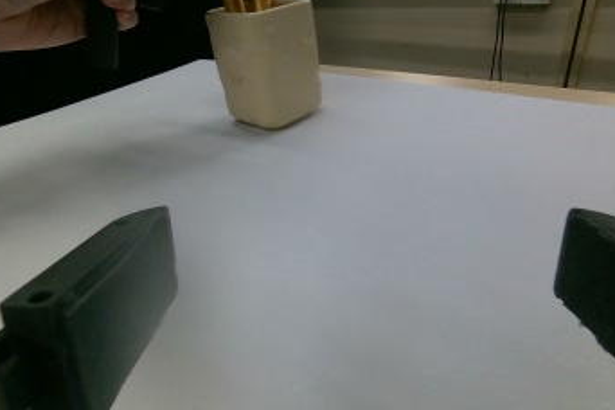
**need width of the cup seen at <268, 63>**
3.8 inches.

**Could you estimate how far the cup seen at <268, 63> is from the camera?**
13.6 inches.

